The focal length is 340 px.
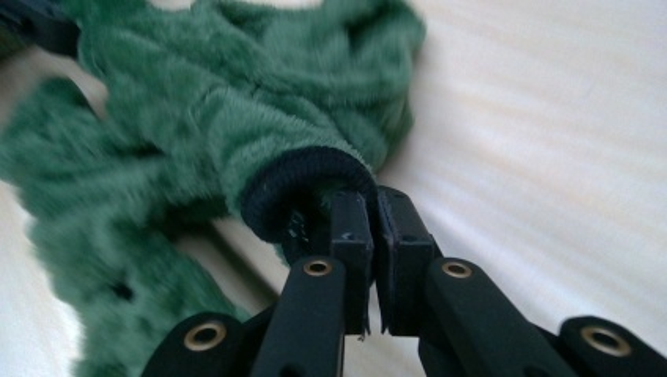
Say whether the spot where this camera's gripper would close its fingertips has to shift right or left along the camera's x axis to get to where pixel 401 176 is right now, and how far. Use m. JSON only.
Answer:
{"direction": "right", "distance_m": 0.024}

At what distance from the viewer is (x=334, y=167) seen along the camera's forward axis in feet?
0.307

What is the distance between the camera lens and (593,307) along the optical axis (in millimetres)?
124

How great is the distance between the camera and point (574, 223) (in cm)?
14.1

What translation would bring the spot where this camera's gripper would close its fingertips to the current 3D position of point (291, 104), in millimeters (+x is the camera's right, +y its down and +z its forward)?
(-24, -37, 14)

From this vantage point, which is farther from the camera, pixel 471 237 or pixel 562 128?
pixel 562 128

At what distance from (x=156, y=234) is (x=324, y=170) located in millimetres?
93

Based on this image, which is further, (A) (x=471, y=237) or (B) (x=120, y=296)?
(A) (x=471, y=237)

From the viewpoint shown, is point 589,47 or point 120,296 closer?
point 120,296

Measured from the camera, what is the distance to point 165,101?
13.0cm

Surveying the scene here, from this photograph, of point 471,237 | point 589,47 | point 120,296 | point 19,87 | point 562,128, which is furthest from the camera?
point 19,87

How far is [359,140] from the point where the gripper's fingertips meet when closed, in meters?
0.044

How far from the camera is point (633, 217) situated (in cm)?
13.9

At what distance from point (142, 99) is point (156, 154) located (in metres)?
0.027

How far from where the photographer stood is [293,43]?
167mm

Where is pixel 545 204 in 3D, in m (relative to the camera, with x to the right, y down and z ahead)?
(0.092, 0.007, 0.147)

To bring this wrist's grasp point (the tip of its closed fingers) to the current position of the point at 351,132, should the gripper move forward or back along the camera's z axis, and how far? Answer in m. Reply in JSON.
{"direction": "forward", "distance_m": 0.033}

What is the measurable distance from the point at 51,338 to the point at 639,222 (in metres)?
0.253

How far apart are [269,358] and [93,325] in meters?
0.104

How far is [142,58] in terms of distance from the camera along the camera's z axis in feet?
0.455

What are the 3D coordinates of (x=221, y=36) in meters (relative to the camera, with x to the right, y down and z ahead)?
(-0.044, -0.060, 0.135)

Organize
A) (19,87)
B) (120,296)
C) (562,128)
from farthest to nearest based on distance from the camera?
(19,87)
(562,128)
(120,296)

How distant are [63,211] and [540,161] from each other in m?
0.206

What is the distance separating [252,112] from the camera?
107 mm

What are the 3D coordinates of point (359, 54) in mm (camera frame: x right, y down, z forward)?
(13, -68, 174)

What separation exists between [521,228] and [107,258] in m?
0.162

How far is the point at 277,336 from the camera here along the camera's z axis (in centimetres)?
5.2
